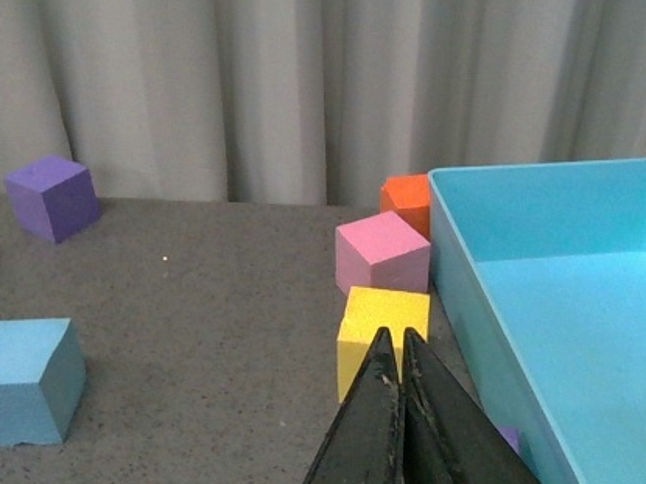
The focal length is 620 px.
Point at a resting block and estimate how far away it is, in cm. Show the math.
Pixel: (53, 198)
Endpoints: (36, 160), (71, 234)
Size in pixels = sqrt((71 - 36)**2 + (234 - 160)**2) = 82 px
Real size ~ 8.4 cm
Distance from the camera = focal length * real size / size in pixels = 620 * 8.4 / 82 = 63.5 cm
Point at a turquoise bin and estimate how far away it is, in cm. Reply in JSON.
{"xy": [637, 321], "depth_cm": 51.0}
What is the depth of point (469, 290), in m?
0.44
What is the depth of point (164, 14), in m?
0.58
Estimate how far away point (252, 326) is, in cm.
51.2
